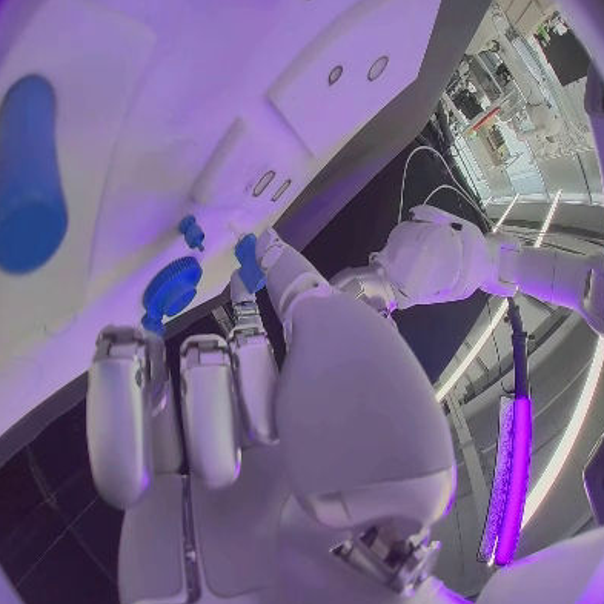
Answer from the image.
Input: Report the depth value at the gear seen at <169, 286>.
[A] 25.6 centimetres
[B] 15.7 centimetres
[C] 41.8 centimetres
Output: [B]
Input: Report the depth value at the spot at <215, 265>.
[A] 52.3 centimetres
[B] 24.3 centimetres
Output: [B]
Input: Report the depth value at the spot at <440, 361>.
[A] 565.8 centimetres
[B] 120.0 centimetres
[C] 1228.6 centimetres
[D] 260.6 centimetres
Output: [B]
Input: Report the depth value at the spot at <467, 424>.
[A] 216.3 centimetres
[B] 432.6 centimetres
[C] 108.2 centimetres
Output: [A]
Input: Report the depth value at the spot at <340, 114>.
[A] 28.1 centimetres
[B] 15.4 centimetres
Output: [B]
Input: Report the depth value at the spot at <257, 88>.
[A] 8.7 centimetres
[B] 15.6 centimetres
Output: [A]
